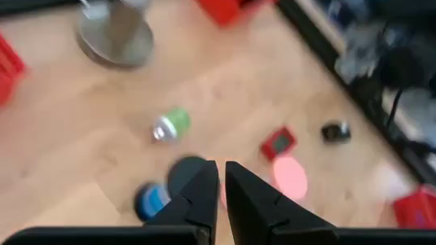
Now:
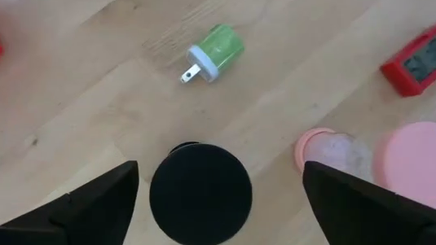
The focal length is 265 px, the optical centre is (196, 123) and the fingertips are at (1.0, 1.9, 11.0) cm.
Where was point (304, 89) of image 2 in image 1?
[223, 153]
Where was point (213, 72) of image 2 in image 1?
[174, 133]
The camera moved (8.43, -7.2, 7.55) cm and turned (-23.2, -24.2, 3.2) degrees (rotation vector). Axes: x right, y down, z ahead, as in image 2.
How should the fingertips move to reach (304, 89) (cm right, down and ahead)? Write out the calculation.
Same point in image 1: (223, 153)
Lens distortion: small
Corrected for the turn = (223, 153) rotated by (23.2, 24.2, -3.2) degrees = (354, 32)
Shift in y = 32 − 89 = -57 px
Pixels from centre = 32 − 123 = -91 px
Depth = (focal length × move down − pixels from centre × move ahead) ÷ shift = (265 × (-7.2) − (-91) × 7.55) ÷ (-57) = (-1908 − (-687.05)) ÷ (-57) = -1220.95 ÷ (-57) = 21.4 cm
Right of the camera = (x − centre x) × depth ÷ focal length = (304 − 196) × 21.4 ÷ 265 = 8.7 cm
Down from the camera = (y − centre y) × depth ÷ focal length = (89 − 123) × 21.4 ÷ 265 = -2.7 cm
From the fingertips = (right, down, depth) − fingertips = (8.7, -2.7, 21.4) − (1.0, 1.9, 11.0) = (7.7, -4.6, 10.4) cm
Is that point where the fingertips would close? no
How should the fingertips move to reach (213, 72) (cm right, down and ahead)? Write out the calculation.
Same point in image 1: (174, 133)
Lens distortion: small
Corrected for the turn = (174, 133) rotated by (23.2, 24.2, -3.2) degrees = (291, 14)
Shift in x = 291 − 213 = 78 px
Pixels from centre = 291 − 196 = 95 px
Depth = (focal length × move right − pixels from centre × move ahead) ÷ shift = (265 × 8.43 − 95 × 7.55) ÷ 78 = (2233.95 − 717.25) ÷ 78 = 1516.7 ÷ 78 = 19.4 cm
Right of the camera = (x − centre x) × depth ÷ focal length = (213 − 196) × 19.4 ÷ 265 = 1.2 cm
Down from the camera = (y − centre y) × depth ÷ focal length = (72 − 123) × 19.4 ÷ 265 = -3.7 cm
From the fingertips = (right, down, depth) − fingertips = (1.2, -3.7, 19.4) − (1.0, 1.9, 11.0) = (0.2, -5.6, 8.4) cm
Is that point where the fingertips would close? no
